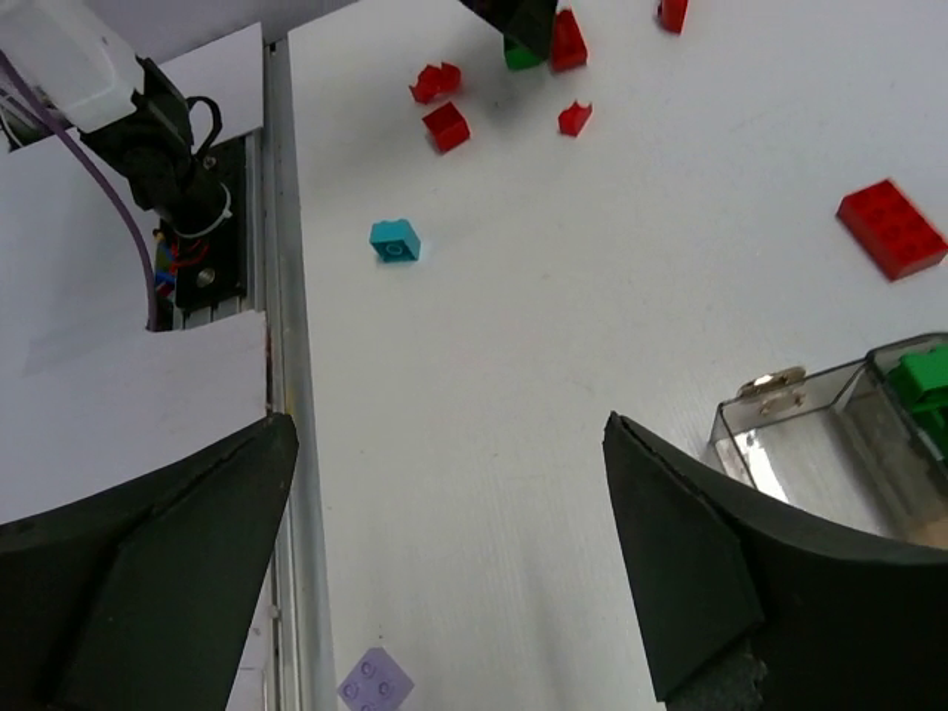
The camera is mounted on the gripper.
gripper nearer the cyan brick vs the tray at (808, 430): tray
